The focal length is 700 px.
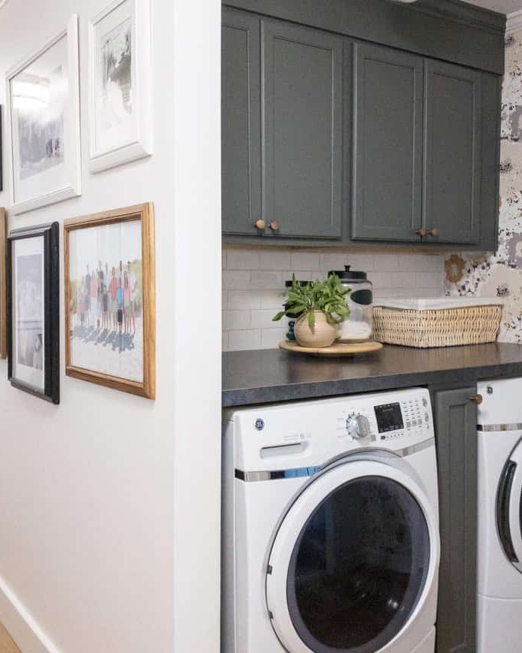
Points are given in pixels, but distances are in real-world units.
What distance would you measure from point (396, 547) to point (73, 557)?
93 centimetres

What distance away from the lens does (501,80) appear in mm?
2849

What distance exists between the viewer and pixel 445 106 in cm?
267

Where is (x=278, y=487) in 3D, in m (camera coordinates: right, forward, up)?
(0.04, 1.68, -0.39)

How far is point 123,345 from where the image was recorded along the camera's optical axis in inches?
68.7

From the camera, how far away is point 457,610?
2.13 m

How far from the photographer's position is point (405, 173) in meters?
2.60

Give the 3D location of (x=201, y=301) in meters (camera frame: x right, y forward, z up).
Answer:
(-0.13, 1.56, 0.06)

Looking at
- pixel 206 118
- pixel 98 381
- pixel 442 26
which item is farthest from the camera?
pixel 442 26

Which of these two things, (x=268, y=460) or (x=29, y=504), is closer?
(x=268, y=460)

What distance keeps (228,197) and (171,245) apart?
2.37 feet

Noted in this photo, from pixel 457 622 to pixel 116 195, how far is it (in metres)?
1.60

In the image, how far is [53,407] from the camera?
7.18ft

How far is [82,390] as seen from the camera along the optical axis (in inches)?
78.9

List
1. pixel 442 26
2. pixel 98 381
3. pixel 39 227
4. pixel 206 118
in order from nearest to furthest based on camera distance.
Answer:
pixel 206 118 → pixel 98 381 → pixel 39 227 → pixel 442 26

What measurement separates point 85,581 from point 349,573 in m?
0.75

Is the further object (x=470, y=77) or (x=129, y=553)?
(x=470, y=77)

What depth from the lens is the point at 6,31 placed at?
2470 mm

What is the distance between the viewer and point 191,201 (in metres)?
1.52

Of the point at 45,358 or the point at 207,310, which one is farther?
the point at 45,358

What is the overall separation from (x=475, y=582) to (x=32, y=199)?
6.09 feet

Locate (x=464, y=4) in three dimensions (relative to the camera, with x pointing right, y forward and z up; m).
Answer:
(0.79, 2.65, 1.24)

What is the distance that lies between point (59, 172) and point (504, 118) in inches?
72.1
